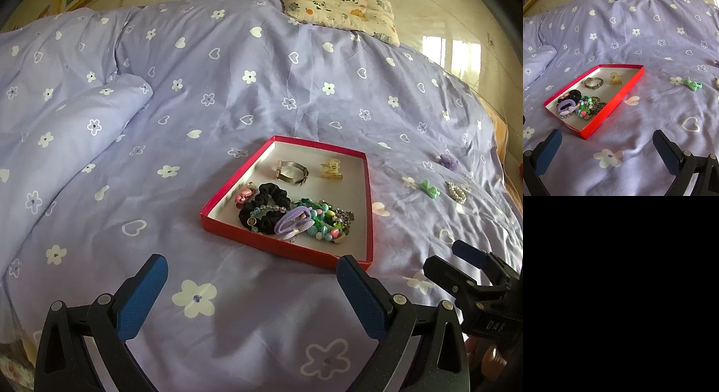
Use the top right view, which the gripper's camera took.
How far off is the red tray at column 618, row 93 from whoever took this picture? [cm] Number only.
24.5
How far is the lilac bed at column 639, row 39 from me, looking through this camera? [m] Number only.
0.502
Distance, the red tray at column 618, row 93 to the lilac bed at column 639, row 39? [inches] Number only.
15.9
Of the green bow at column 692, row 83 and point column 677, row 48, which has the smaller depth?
green bow at column 692, row 83
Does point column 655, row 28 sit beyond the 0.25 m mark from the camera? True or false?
true
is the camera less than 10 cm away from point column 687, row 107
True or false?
false
